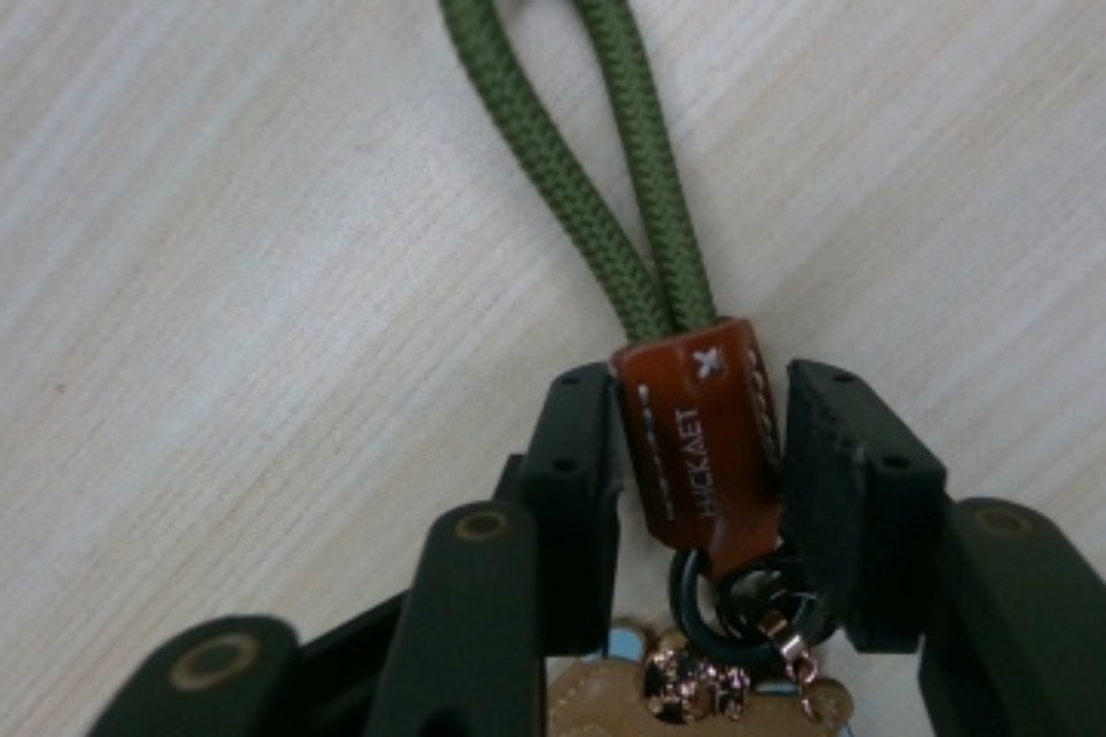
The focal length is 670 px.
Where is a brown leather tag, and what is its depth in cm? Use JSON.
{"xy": [695, 385], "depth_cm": 8.7}
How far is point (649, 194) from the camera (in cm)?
10.2
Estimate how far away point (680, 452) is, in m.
0.089
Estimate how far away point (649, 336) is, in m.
0.090
